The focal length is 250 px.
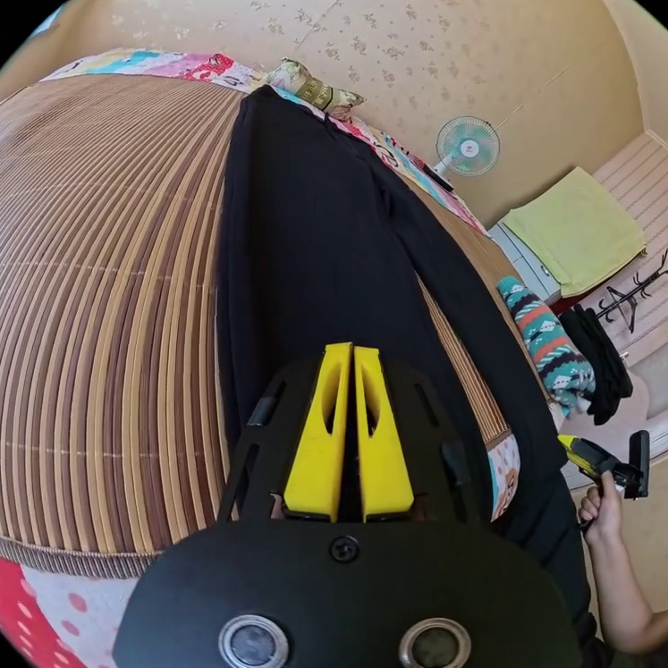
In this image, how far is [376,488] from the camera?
61 mm

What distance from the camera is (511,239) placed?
193.9 centimetres

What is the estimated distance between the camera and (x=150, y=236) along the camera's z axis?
0.15 m

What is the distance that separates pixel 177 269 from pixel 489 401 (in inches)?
14.31

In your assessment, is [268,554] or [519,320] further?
[519,320]

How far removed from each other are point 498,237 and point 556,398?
2151 millimetres

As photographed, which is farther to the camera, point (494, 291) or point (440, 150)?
point (440, 150)

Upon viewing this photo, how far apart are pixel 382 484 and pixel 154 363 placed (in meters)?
0.12

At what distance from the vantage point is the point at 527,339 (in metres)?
0.58

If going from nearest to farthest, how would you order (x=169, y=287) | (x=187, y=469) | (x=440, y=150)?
(x=187, y=469)
(x=169, y=287)
(x=440, y=150)

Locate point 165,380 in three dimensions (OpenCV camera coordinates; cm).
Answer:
(-8.8, 2.2, 11.5)

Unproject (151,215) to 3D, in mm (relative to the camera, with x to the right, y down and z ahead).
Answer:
(-146, -96, 161)

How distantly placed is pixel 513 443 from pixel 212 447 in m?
0.35

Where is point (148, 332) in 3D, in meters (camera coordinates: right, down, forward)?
(-0.104, -0.003, 0.121)

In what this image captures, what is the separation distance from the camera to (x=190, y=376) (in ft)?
0.40

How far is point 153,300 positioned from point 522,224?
2.74 meters

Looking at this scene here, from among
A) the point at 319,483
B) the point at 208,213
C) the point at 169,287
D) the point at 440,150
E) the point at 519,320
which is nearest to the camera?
the point at 319,483

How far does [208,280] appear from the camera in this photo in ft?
0.53

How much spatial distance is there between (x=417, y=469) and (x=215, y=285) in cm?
16.2

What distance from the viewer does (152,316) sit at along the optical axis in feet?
0.42

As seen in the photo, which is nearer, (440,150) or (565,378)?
(565,378)

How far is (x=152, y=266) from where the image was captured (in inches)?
5.58

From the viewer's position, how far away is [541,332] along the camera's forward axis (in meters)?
0.54
